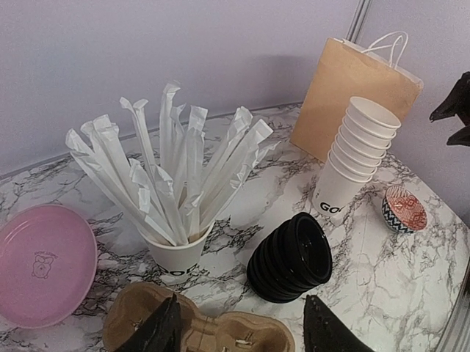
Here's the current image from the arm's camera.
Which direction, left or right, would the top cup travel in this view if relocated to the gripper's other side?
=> left
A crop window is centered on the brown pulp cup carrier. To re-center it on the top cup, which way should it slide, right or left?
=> right
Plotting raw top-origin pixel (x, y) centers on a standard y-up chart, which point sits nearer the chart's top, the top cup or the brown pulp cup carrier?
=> the brown pulp cup carrier
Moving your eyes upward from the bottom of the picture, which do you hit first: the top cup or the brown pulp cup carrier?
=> the brown pulp cup carrier
